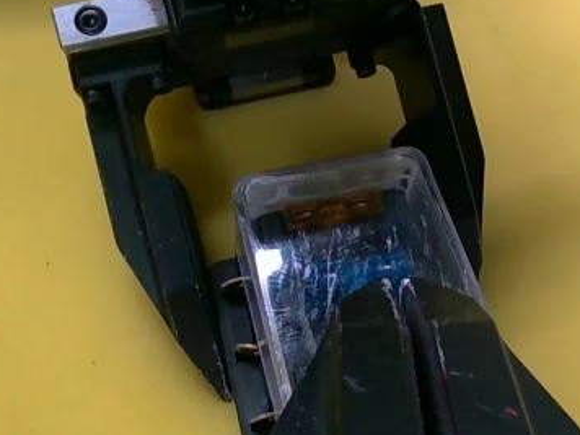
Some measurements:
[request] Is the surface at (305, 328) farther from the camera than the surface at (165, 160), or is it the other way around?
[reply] The surface at (165, 160).
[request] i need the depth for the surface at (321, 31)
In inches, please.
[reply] About 5.6 in.
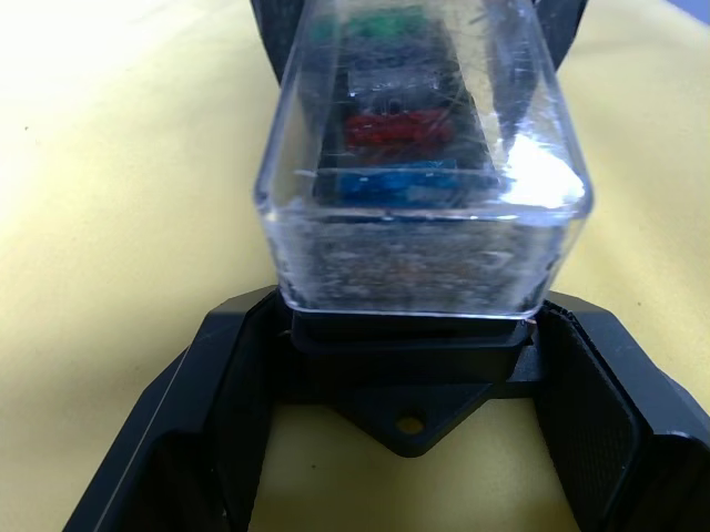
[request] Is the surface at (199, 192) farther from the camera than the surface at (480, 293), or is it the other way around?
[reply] The surface at (199, 192).
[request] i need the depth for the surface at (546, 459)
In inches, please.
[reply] About 3.2 in.
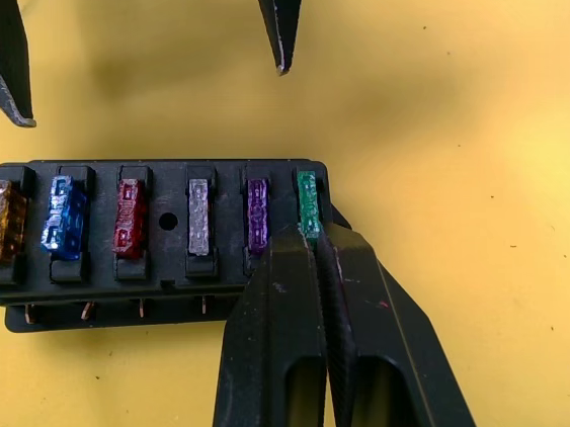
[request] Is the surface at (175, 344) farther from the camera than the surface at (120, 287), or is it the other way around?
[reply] The surface at (175, 344).
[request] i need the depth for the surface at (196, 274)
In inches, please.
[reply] About 3.7 in.
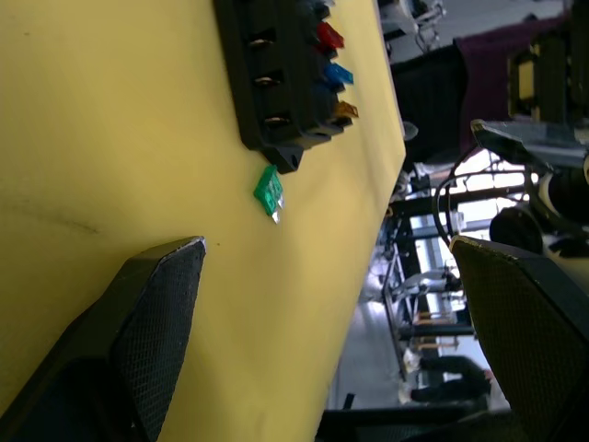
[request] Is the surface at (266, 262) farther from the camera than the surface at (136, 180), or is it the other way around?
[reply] The surface at (266, 262).
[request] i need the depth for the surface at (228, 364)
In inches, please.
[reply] About 3.9 in.
